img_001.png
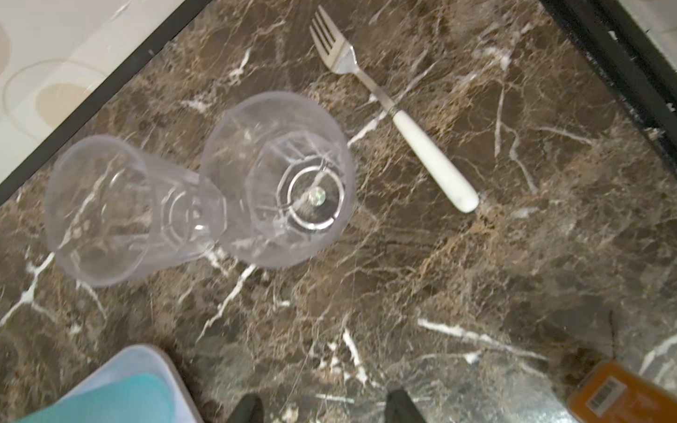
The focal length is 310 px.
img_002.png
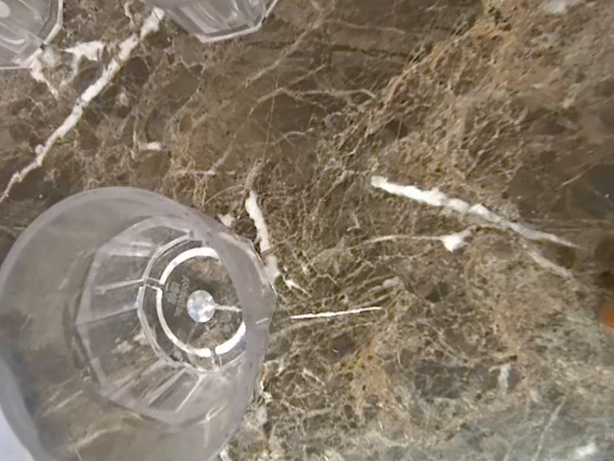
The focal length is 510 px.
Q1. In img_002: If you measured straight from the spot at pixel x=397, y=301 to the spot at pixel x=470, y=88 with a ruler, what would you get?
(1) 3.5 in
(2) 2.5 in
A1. (1)

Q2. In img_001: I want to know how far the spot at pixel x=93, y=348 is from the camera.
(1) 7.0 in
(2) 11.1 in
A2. (2)

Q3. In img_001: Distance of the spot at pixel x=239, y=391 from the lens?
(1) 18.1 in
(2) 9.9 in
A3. (2)

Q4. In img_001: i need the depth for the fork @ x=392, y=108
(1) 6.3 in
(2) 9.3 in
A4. (2)

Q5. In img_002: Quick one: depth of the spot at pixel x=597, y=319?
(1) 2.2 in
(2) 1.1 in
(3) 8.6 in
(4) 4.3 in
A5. (3)

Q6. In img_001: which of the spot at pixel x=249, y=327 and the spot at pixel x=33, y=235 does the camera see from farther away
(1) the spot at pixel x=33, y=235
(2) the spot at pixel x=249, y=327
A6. (1)

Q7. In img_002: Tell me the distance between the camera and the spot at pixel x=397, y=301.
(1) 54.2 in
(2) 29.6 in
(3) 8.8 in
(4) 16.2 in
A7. (3)

